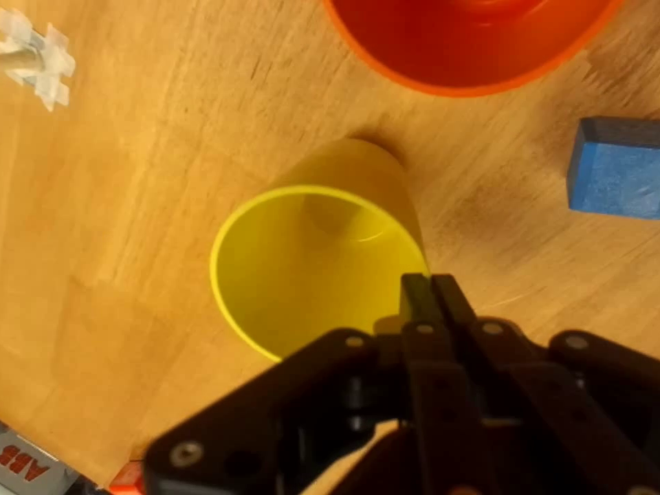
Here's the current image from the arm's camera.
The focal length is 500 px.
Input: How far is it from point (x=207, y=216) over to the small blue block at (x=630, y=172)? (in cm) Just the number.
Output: 21.4
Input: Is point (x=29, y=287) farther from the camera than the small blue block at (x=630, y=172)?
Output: yes
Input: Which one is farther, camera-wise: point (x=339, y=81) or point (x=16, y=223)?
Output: point (x=16, y=223)
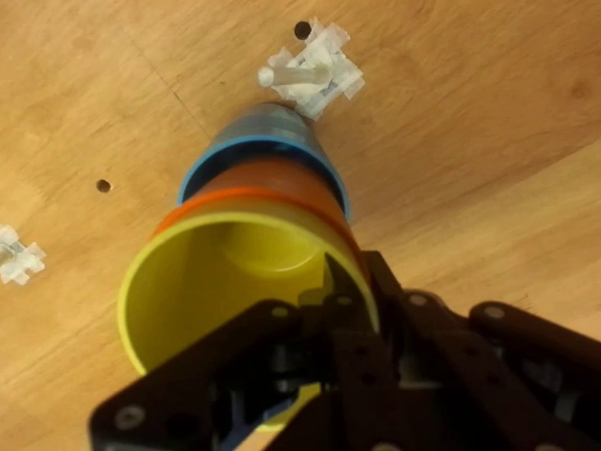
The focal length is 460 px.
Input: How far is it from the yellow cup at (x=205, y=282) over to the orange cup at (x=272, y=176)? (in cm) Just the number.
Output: 6.3
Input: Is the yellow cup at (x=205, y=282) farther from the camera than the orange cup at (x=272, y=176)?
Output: yes
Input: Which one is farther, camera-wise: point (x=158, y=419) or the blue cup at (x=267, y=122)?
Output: blue cup at (x=267, y=122)
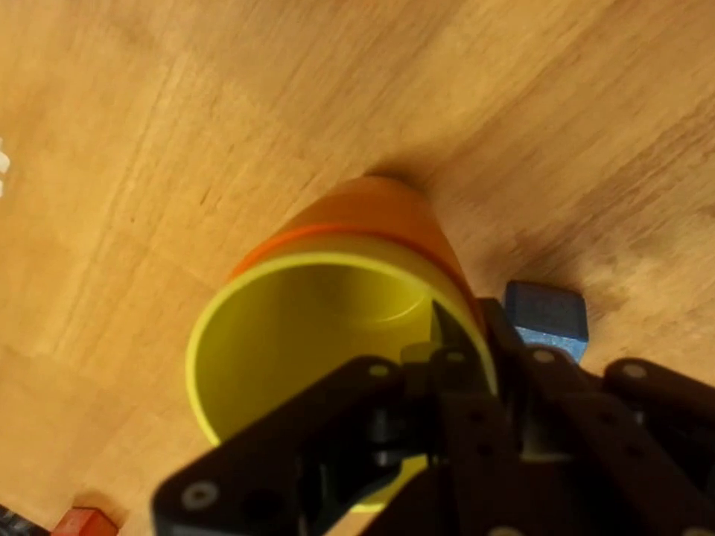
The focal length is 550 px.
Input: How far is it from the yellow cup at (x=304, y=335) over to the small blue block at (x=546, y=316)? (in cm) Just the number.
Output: 9.9
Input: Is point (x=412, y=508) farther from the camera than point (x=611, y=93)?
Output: no
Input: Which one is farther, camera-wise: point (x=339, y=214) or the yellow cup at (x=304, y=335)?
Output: yellow cup at (x=304, y=335)
